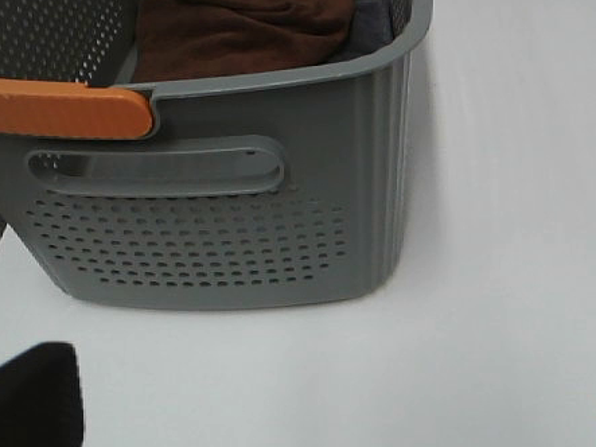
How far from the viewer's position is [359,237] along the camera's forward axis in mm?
353

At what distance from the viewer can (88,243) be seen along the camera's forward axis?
0.366m

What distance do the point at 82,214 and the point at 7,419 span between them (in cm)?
25.4

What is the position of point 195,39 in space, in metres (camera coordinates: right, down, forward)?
(-0.080, -0.144, 0.529)

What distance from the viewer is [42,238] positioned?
1.211 ft

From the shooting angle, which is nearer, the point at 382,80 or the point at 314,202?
the point at 382,80

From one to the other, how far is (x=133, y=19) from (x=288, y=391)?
36.0 cm

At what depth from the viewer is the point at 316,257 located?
366mm

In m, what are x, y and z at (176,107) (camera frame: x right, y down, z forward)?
(-0.049, -0.047, 0.273)

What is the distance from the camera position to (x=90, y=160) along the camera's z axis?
14.16 inches

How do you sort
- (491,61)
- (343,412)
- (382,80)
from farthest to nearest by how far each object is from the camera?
(491,61), (343,412), (382,80)

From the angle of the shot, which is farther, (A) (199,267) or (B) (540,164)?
(B) (540,164)

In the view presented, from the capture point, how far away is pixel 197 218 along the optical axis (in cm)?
33.6

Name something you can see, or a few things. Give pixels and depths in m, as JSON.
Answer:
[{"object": "brown towel", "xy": [241, 8], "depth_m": 0.521}, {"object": "orange handle", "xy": [34, 102], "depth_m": 0.268}, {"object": "grey perforated basket", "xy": [214, 202], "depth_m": 0.324}]

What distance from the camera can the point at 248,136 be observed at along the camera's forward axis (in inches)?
11.28

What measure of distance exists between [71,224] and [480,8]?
0.413 meters

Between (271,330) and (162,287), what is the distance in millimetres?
69

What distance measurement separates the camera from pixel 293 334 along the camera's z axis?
1.321 feet
